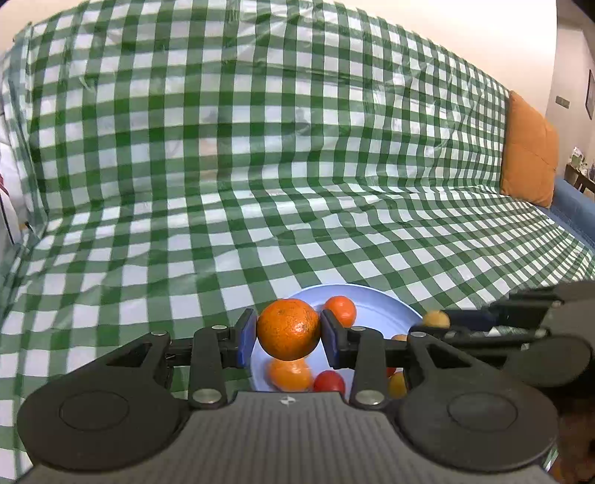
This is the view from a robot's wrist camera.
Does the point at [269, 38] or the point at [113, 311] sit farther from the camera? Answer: the point at [269, 38]
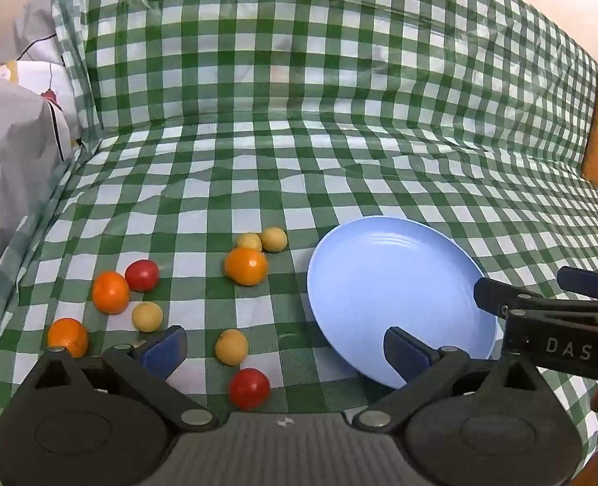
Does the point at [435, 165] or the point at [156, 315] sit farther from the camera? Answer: the point at [435, 165]
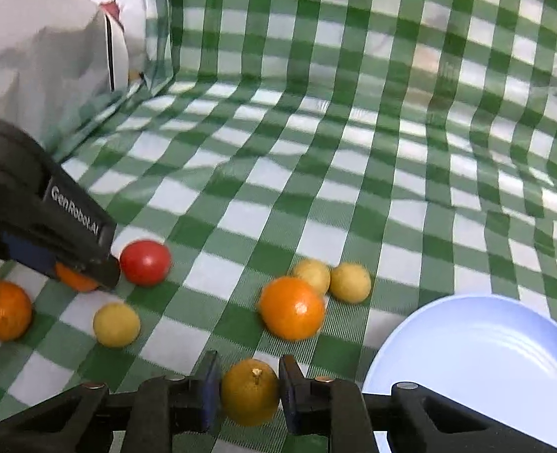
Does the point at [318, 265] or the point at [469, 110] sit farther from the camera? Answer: the point at [469, 110]
